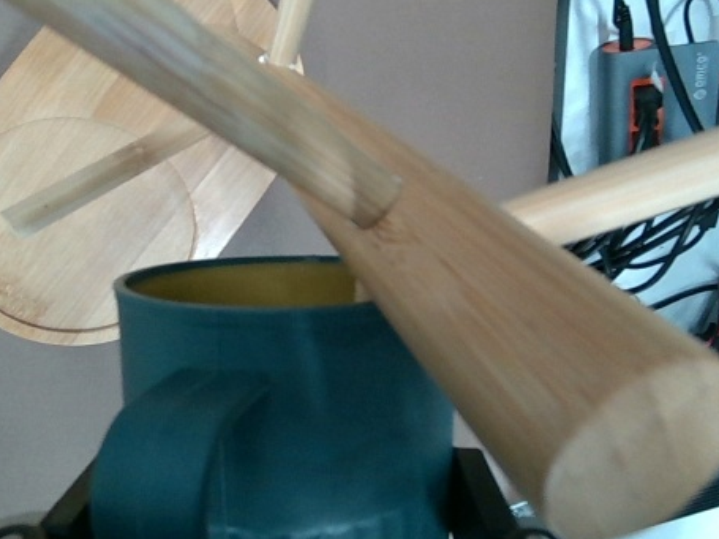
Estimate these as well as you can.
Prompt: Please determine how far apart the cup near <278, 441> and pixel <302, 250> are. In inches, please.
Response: 10.6

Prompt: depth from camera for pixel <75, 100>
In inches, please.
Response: 11.0

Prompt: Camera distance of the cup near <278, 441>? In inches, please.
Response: 4.2

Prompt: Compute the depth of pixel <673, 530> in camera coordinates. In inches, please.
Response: 28.5

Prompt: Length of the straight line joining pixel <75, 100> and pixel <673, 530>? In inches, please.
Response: 30.2

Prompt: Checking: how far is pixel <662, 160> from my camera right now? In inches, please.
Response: 3.5

